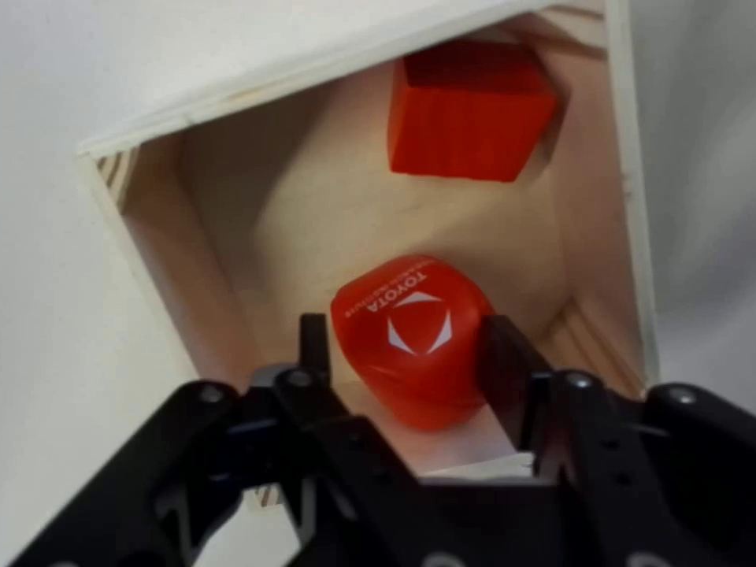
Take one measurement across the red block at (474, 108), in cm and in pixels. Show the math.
True span: about 4.1 cm
Opposite edges: (468, 179), (480, 40)
Apparent span = sqrt((480 - 468)^2 + (179 - 40)^2) = 140 px
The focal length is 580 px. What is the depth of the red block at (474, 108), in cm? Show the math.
Depth = focal length * true span / apparent span = 580 * 4.1 / 140 = 17.0 cm
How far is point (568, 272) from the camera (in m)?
0.211
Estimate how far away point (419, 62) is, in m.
0.163
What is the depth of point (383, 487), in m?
0.086
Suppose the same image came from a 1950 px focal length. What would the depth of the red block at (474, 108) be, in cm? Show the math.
Depth = focal length * true span / apparent span = 1950 * 4.1 / 140 = 57.1 cm
